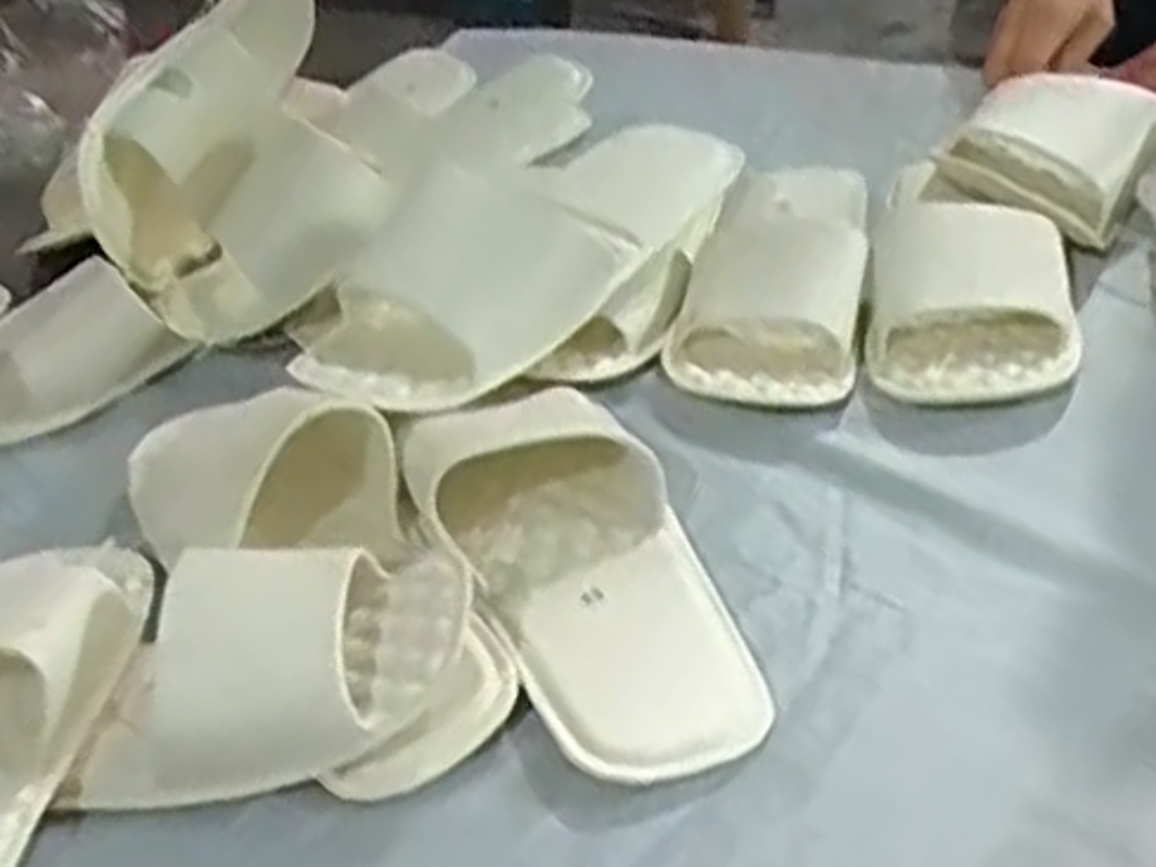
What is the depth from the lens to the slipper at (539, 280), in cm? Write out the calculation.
Opposite edges: (289, 370), (742, 156)
Real size parallel to the image plane ≈ 26.3 cm
Size in pixels = √((742 - 289)² + (370 - 156)²) = 501 px
Focal length ≈ 1440 px
Depth = focal length · real size / size in pixels = 1440 · 26.3 / 501 = 75.6 cm
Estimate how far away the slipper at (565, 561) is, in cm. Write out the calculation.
Opposite edges: (498, 405), (679, 778)
Real size parallel to the image plane ≈ 17.6 cm
Size in pixels = √((679 - 498)² + (778 - 405)²) = 415 px
Depth = focal length · real size / size in pixels = 1440 · 17.6 / 415 = 61.1 cm
